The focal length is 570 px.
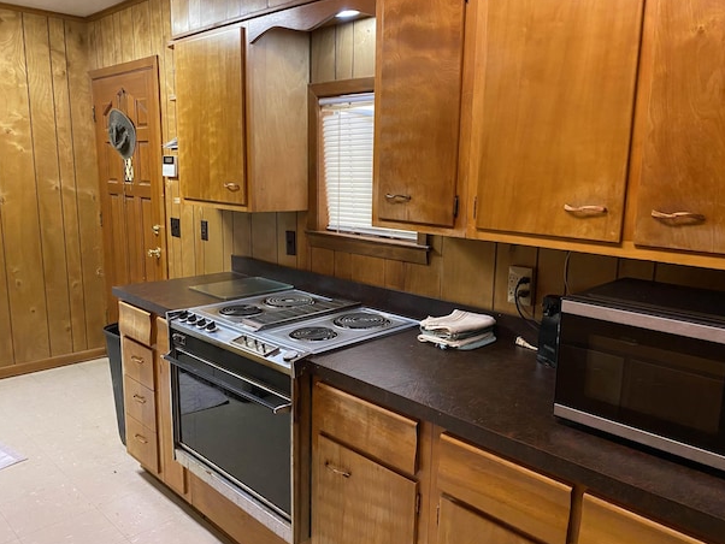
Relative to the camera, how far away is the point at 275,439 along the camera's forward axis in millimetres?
1824

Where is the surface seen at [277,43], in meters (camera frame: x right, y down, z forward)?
(-0.35, -0.94, 2.34)

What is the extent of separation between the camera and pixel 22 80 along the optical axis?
378 cm

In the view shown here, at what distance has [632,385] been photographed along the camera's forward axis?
1.19 meters

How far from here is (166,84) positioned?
11.1 ft

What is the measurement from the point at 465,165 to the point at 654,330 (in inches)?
27.7

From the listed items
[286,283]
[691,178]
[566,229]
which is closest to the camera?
[691,178]

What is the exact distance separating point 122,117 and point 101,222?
0.87 m

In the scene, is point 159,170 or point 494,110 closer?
point 494,110

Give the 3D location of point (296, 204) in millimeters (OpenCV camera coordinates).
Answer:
(-292, -303, 2525)

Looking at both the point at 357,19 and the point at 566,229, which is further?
the point at 357,19

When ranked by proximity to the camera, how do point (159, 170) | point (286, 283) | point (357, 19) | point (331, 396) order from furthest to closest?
1. point (159, 170)
2. point (286, 283)
3. point (357, 19)
4. point (331, 396)

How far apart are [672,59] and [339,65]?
1421 mm

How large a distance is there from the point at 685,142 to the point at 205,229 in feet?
8.41

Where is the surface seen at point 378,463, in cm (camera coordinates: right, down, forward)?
(4, 53, 156)

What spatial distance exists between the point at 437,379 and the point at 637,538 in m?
0.61

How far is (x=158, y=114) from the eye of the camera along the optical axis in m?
3.44

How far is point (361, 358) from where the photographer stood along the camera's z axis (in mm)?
1709

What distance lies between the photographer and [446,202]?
1683 mm

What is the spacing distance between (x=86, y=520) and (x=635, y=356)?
2319mm

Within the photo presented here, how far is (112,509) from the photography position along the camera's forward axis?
2.50 metres

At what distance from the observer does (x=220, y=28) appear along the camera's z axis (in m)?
2.35

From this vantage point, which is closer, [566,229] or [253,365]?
[566,229]
